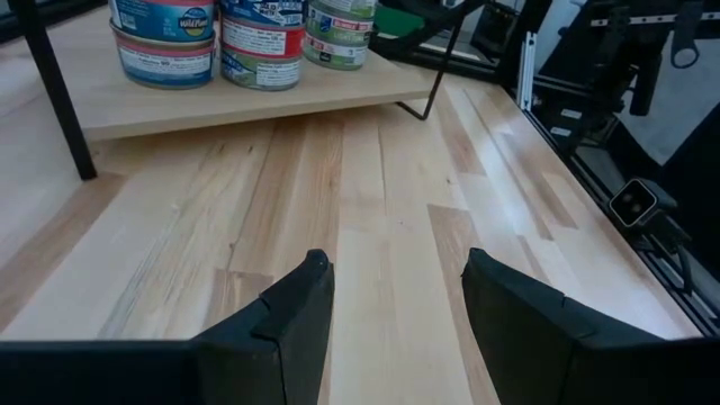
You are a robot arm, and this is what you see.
> What's the distance to the shelf near (x=249, y=101) from the camera position? Report lengths in centimeters. Format: JSON
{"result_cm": 34.1}
> Say how much deeper the point at (x=233, y=280) sits than the point at (x=143, y=338). Report lengths in centimeters. Format: JSON
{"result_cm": 4.0}
> Which one is less deep in the scene, the point at (x=464, y=221) or the point at (x=362, y=25)? Format: JSON
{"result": "point at (x=464, y=221)"}
> Is it the point at (x=626, y=313) or the point at (x=65, y=34) that's closer to the camera? Format: JSON
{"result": "point at (x=626, y=313)"}
> Does the point at (x=338, y=132) lie beyond 60 cm of the camera? Format: JSON
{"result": false}
